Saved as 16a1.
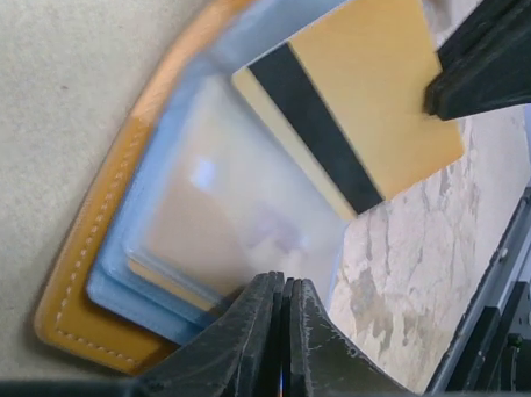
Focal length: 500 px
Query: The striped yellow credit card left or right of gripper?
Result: Right.
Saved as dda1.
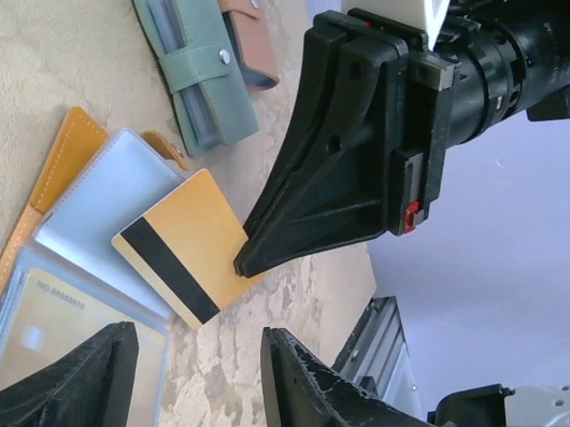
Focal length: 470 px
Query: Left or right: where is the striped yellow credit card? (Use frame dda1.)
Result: Left.
